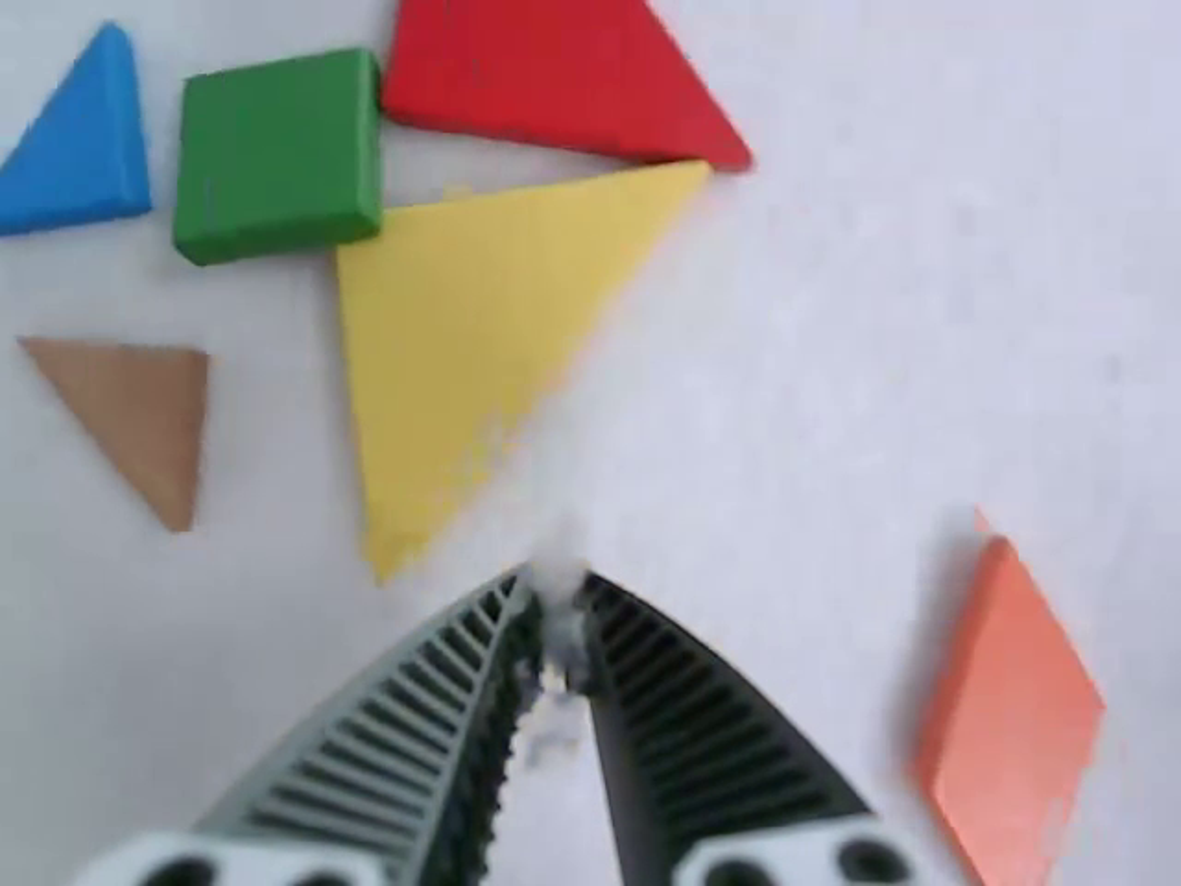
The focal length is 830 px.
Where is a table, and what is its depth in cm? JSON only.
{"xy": [886, 275], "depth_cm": 14.8}
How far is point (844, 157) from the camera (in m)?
0.148
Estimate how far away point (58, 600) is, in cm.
16.5
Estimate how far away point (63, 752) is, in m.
0.166
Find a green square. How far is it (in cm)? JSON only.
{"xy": [279, 150], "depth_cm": 14.1}
